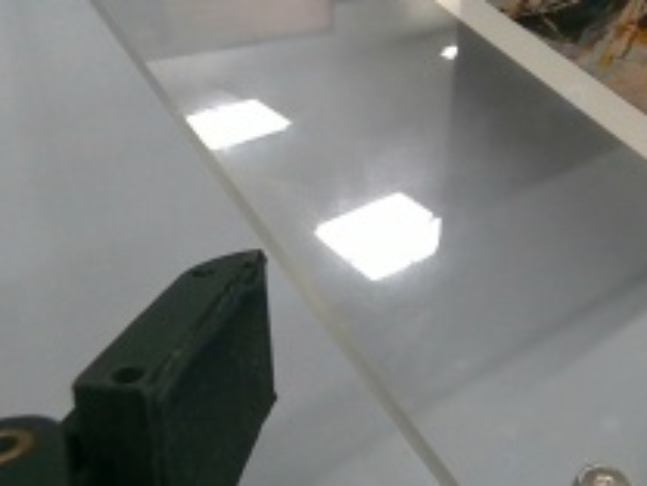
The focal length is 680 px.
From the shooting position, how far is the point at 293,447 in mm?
146

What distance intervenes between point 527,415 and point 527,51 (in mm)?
87

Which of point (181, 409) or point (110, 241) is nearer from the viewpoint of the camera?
point (181, 409)

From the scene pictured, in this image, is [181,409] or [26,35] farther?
[26,35]

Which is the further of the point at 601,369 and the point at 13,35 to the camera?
the point at 13,35

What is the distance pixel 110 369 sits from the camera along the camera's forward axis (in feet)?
0.224

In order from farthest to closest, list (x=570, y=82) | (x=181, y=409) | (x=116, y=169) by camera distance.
(x=116, y=169) → (x=570, y=82) → (x=181, y=409)

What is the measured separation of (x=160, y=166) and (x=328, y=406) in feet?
0.241

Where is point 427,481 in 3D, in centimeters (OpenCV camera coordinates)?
(2.3, 5.2, 14.4)

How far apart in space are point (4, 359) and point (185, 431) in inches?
3.65

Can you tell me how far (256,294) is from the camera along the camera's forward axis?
88 millimetres

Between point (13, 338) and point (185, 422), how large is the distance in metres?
0.094

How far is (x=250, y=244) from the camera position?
0.169 metres

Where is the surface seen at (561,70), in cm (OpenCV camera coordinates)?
(5.7, -4.1, 15.5)

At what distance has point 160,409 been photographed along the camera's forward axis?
0.215 ft

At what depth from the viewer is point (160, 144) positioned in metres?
0.181

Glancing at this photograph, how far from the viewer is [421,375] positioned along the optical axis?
152 mm

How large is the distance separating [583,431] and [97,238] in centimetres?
12.2

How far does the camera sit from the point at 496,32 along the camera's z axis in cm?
16.6

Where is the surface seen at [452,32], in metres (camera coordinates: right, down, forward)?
(0.034, -0.055, 0.175)

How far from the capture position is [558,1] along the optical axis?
180mm

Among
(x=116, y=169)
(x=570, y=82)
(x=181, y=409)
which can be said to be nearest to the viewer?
(x=181, y=409)
